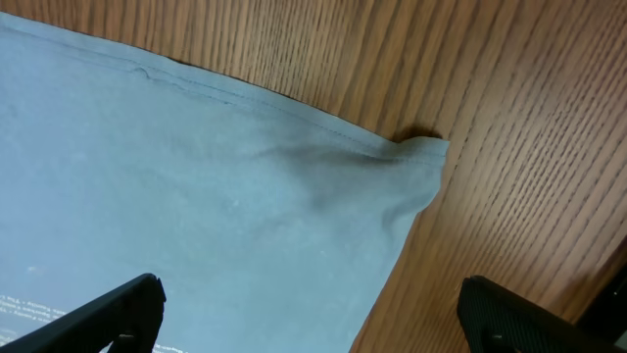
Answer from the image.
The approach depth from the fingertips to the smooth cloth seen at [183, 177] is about 13 centimetres.
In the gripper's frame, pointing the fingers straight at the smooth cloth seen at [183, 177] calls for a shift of 9 centimetres left and 2 centimetres down.
